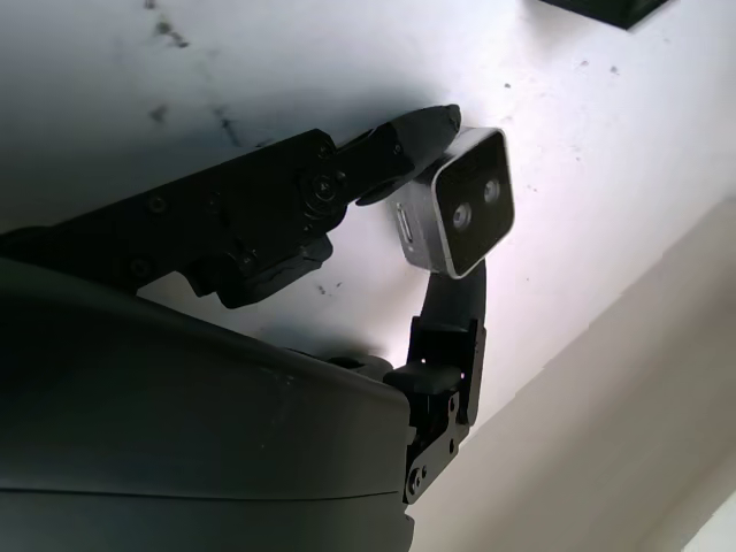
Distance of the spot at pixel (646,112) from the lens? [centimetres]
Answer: 25.9
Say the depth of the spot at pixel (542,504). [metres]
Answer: 0.742
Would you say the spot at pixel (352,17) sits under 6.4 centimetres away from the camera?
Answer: Nope.
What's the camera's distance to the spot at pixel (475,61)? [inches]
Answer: 5.7
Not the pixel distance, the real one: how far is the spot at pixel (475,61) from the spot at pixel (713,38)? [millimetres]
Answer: 205
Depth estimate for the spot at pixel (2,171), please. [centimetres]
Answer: 8.6
